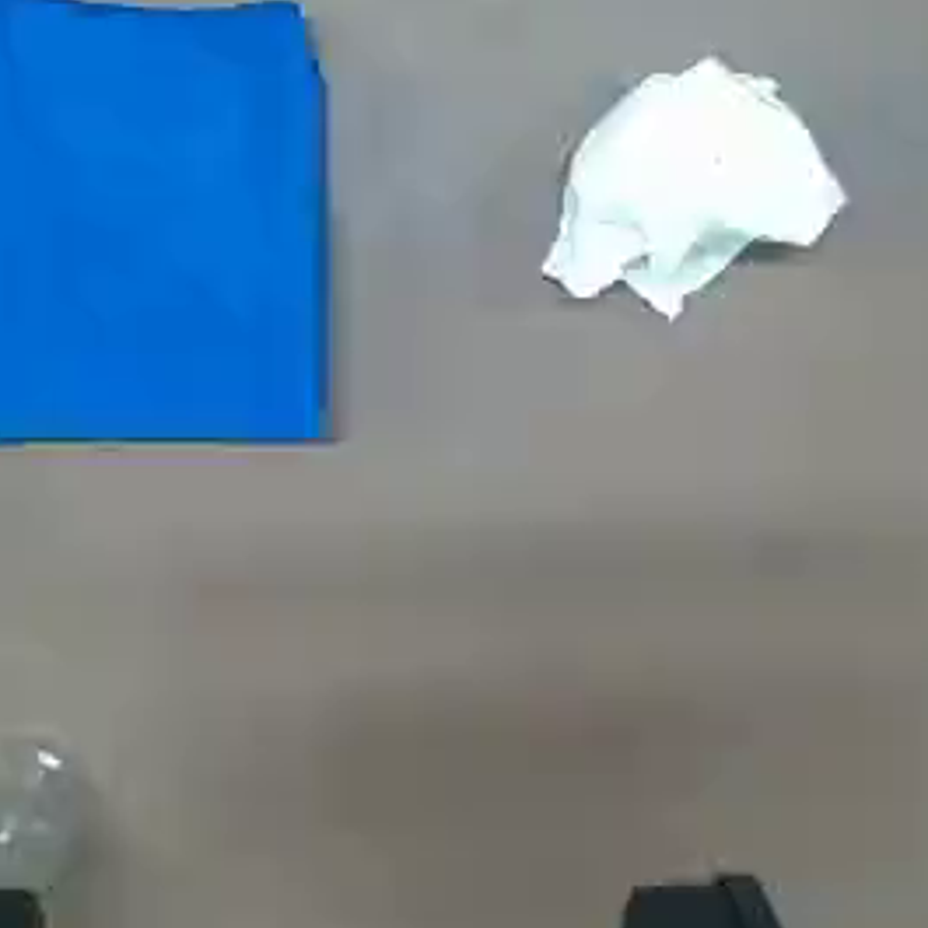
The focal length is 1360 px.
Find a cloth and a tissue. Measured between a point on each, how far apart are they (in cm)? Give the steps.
Cloth: pixel (110, 166), depth ≈ 56.5 cm
Tissue: pixel (702, 169), depth ≈ 55.2 cm
Gap across the image ≈ 24.4 cm
Depth gap = 56.5 - 55.2 = 1.3 cm
Total distance = √(gap across the image² + depth gap²) = √(24.4² + 1.3²) = 24.4 cm
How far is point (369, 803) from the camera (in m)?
0.631
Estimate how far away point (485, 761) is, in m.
0.627
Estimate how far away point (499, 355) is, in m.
0.602
